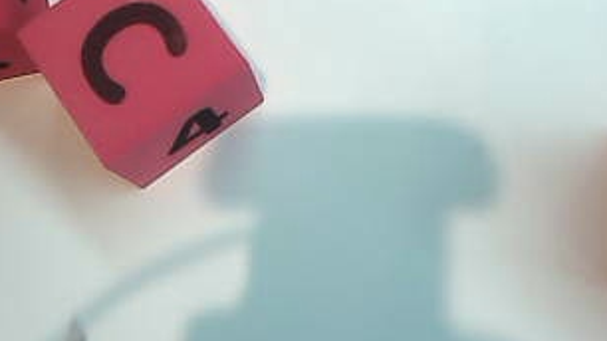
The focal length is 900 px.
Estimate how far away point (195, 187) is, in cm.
29.6
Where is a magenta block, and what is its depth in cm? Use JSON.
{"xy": [143, 68], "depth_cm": 25.8}
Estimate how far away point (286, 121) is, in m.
0.297
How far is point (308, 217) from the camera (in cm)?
28.7
